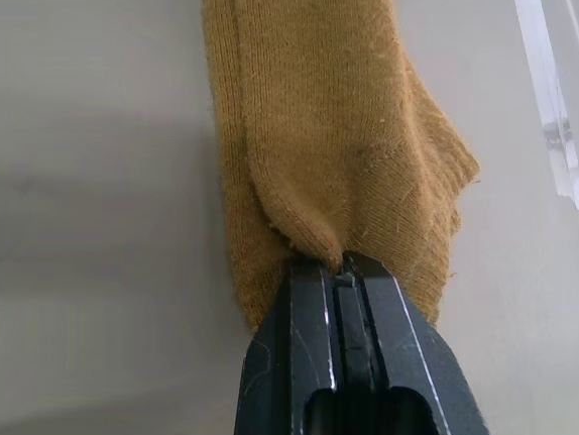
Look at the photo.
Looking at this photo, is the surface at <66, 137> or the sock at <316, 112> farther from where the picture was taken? the sock at <316, 112>
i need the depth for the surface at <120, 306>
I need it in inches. 3.0 inches
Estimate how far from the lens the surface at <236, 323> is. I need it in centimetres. 9.1 centimetres
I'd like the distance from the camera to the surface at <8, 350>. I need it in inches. 2.6 inches
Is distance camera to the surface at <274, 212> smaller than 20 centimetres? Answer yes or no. yes
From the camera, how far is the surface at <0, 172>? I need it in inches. 2.8 inches
